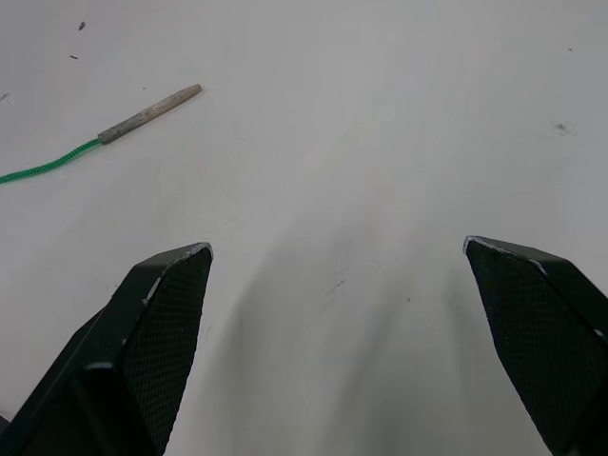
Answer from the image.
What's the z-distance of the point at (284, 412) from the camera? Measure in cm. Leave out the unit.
11.5
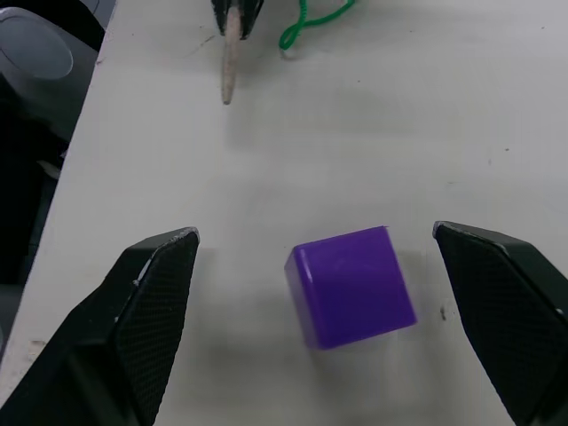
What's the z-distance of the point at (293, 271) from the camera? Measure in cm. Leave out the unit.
9.6
